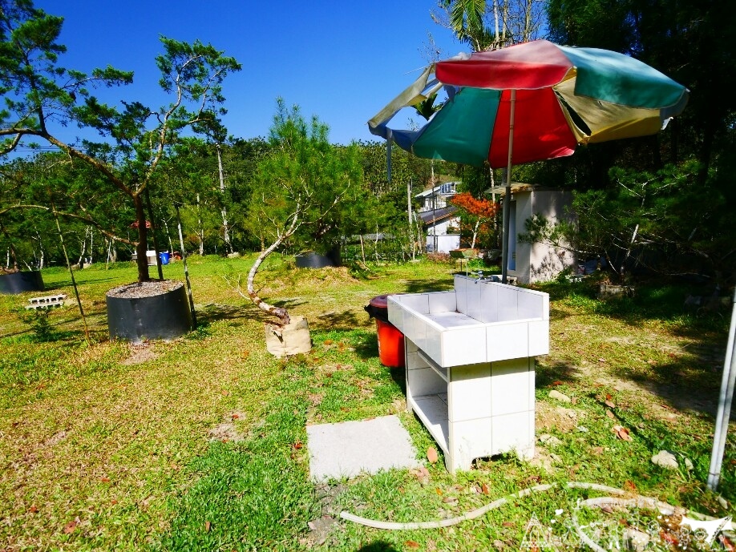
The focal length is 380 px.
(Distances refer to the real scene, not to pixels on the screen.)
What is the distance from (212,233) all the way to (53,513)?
2389 centimetres

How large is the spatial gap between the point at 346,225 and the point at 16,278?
9991 mm

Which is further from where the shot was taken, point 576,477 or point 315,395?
point 315,395

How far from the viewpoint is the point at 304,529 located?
83.0 inches

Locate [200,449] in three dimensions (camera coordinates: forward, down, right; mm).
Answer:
(2932, 1346, -1294)

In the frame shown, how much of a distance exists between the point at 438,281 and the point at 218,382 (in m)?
8.05

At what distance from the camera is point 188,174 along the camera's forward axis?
6160 millimetres

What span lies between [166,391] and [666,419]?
4684 mm

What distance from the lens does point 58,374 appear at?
15.1 ft

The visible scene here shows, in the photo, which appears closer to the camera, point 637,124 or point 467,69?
point 467,69

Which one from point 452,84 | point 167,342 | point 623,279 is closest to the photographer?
point 452,84

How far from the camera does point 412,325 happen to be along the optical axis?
9.12 ft

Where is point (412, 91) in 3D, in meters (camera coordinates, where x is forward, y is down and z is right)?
(2.37, -1.15, 0.28)

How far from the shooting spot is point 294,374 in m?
4.38

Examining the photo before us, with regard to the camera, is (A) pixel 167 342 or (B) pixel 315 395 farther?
(A) pixel 167 342

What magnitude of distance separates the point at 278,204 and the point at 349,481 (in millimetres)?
7902

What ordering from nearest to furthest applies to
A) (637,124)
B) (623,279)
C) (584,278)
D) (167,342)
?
(637,124)
(167,342)
(623,279)
(584,278)

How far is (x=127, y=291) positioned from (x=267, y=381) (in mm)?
3074

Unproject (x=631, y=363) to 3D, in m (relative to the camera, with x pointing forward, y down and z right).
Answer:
(4.35, 1.00, 3.03)

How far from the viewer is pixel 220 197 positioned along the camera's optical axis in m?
6.58

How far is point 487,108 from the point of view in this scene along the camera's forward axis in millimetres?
3730

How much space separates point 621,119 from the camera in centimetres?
286

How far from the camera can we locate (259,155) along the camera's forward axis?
39125mm
